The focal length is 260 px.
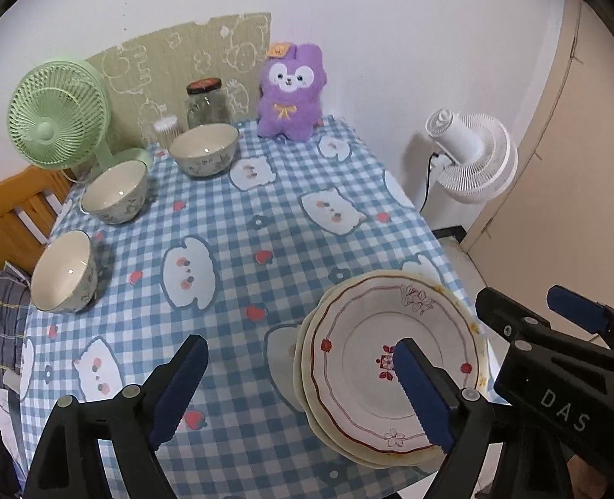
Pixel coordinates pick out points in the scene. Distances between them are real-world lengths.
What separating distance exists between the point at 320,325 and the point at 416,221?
0.857 feet

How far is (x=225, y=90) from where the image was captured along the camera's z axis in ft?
1.611

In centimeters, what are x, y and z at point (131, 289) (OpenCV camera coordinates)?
(-24.0, 5.1, 29.6)

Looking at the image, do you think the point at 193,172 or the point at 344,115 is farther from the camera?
the point at 344,115

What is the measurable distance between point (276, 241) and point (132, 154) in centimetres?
42.2

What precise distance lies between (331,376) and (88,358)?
1.019 ft

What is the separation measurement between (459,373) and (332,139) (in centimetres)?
47.9

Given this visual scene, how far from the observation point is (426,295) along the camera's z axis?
260mm

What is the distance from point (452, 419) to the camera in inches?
2.31

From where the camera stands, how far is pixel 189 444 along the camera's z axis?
0.193 meters

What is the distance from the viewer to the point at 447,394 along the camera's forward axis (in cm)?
6.8

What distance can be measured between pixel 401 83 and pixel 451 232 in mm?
1011

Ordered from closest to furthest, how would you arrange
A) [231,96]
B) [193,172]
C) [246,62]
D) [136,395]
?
[136,395]
[193,172]
[246,62]
[231,96]

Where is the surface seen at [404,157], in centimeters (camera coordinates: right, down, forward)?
(33.1, -31.6, 80.9)

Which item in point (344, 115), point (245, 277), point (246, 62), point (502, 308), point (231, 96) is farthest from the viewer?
point (344, 115)

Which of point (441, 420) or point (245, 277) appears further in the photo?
point (245, 277)

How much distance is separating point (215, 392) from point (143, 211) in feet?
1.074

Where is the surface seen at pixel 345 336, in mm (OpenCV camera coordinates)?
(37, 84, 241)

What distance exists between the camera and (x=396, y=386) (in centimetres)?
21.9

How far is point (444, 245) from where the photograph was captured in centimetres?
133.3

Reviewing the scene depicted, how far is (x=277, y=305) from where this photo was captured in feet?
0.978

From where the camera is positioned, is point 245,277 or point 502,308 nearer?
point 502,308

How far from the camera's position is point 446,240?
135.0cm
